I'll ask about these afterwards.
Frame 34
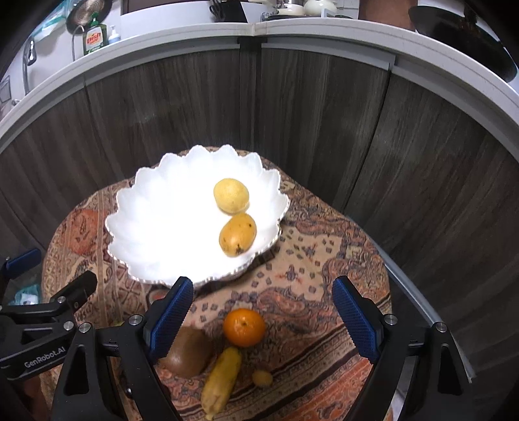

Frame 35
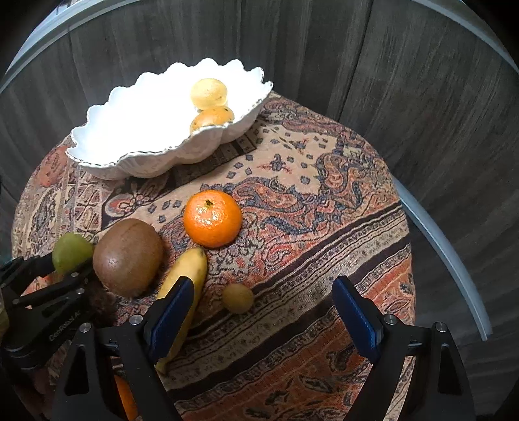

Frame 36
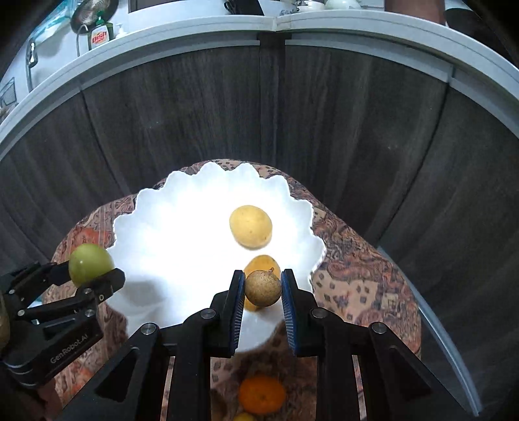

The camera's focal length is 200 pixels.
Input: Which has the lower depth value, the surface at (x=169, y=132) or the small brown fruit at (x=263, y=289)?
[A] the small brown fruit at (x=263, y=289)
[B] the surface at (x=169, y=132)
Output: [A] the small brown fruit at (x=263, y=289)
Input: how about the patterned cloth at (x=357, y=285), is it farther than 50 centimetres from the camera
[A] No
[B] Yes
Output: [A] No
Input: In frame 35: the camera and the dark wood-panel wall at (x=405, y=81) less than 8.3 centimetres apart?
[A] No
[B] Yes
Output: [A] No
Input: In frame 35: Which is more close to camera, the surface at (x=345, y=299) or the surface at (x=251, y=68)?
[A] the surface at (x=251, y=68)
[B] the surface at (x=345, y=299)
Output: [B] the surface at (x=345, y=299)
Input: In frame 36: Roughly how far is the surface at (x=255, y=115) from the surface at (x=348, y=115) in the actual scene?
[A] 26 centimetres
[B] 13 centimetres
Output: [A] 26 centimetres
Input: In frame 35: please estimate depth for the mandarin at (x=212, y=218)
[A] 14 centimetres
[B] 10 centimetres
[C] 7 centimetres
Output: [A] 14 centimetres
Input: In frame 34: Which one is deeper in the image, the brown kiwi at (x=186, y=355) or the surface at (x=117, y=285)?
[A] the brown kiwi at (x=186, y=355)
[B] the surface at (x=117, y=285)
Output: [B] the surface at (x=117, y=285)
